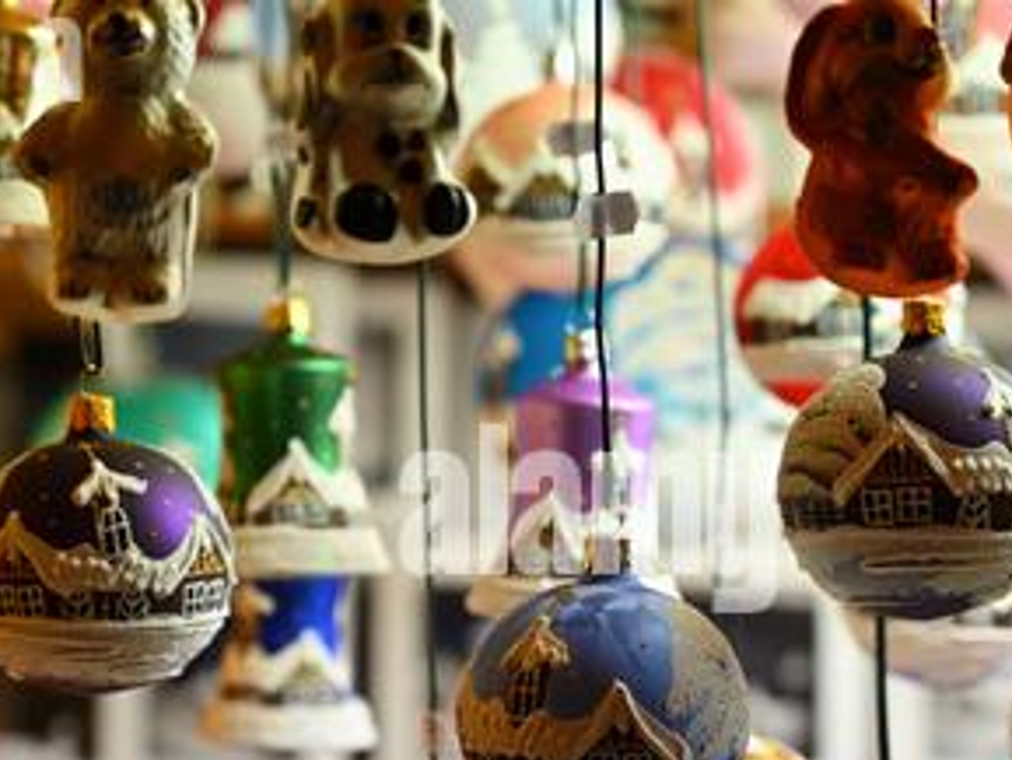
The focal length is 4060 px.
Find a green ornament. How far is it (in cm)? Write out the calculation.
Pixel: (292, 457)
Edge pixels: (274, 309), (309, 576)
Span in pixels = √((309 − 274)² + (576 − 309)²) = 269 px
Actual span ≈ 8.8 cm
Depth = focal length × actual span / span in pixels = 4060 × 8.8 / 269 = 132.8 cm
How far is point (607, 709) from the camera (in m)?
1.110
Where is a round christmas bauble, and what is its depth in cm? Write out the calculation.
Pixel: (922, 481)
Edge pixels: (828, 590), (1010, 376)
Span in pixels = √((1010 − 828)² + (590 − 376)²) = 281 px
Actual span ≈ 7.8 cm
Depth = focal length × actual span / span in pixels = 4060 × 7.8 / 281 = 112.7 cm
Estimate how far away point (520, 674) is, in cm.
112.5
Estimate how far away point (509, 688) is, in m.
1.126
